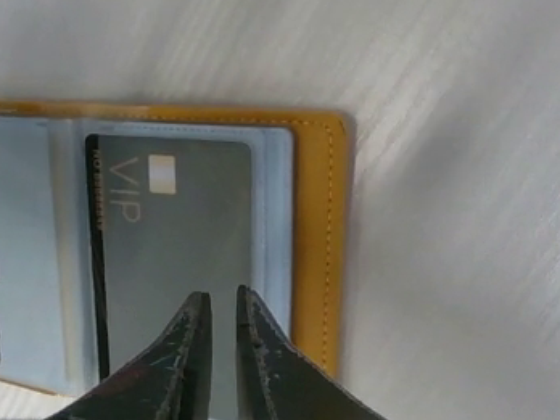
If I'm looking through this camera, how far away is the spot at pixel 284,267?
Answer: Somewhere near 0.17 meters.
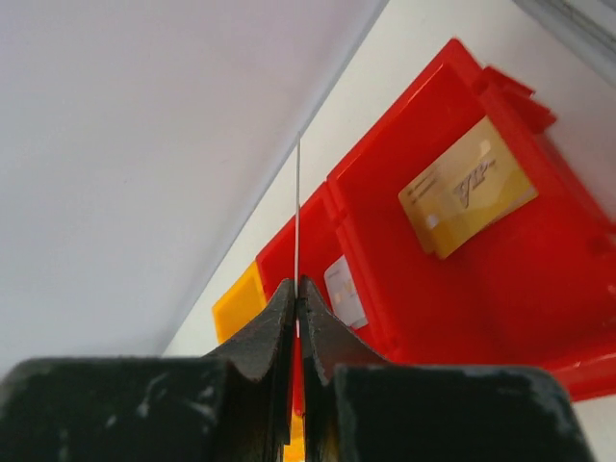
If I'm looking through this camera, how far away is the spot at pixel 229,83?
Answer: Somewhere near 0.38 meters.
